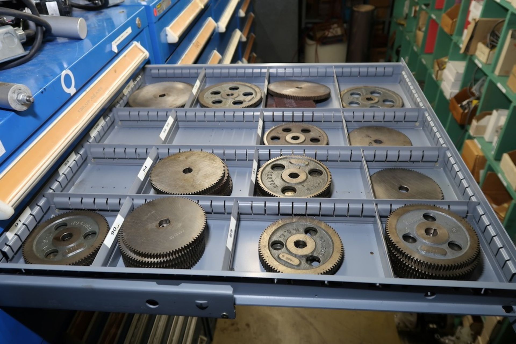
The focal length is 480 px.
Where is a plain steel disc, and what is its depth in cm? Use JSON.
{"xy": [404, 185], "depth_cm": 86.7}
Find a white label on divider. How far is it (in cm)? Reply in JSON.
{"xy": [113, 230], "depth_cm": 74.0}
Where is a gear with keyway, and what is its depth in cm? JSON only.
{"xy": [431, 243], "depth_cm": 71.6}
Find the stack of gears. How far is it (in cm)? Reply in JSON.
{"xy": [192, 174], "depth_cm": 85.8}
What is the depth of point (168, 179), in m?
0.849
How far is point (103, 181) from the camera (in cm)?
91.2
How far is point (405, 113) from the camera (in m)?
1.007
